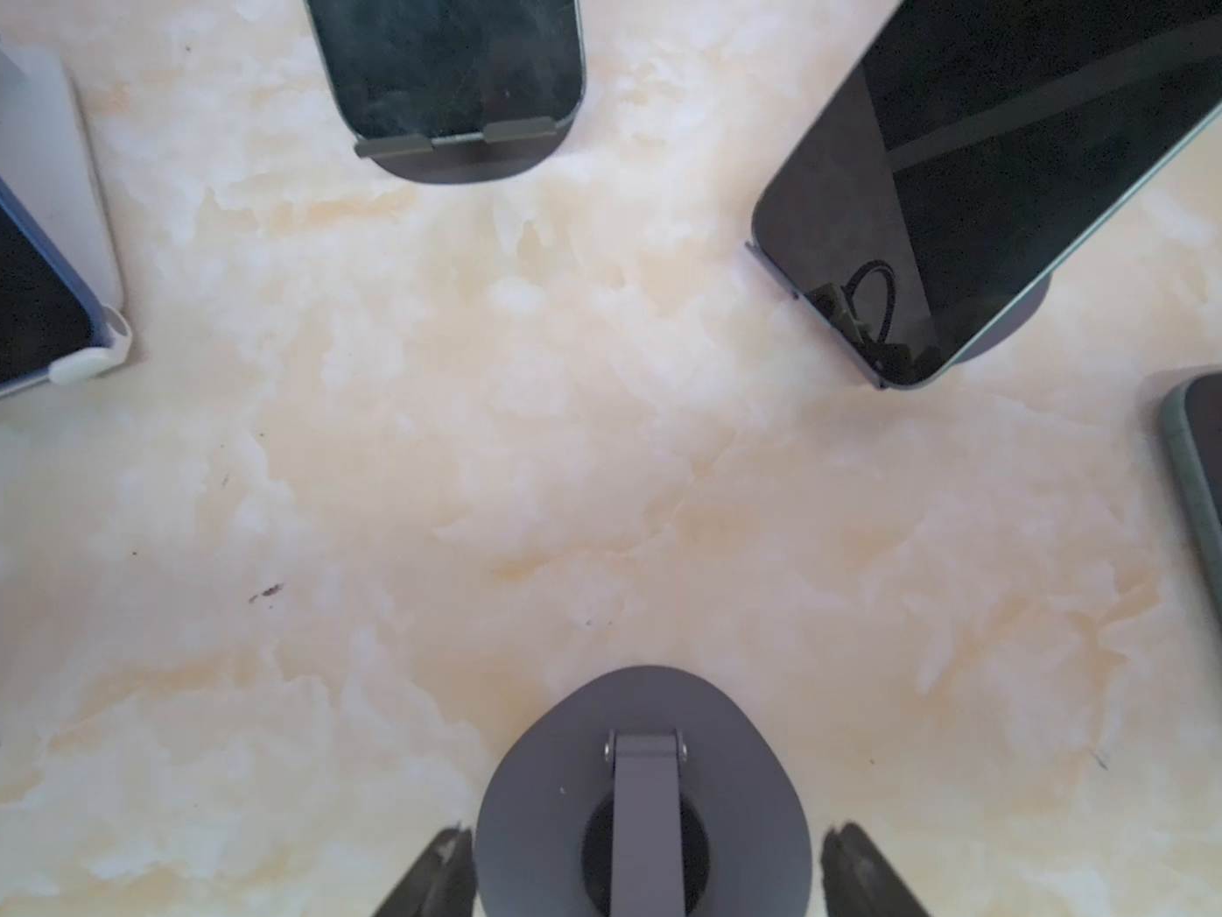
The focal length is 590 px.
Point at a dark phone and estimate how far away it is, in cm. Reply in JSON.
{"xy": [434, 67], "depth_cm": 16.2}
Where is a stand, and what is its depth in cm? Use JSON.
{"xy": [3, 89], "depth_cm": 20.0}
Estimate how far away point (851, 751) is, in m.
0.163
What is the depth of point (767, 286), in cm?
19.6
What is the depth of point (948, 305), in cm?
15.5
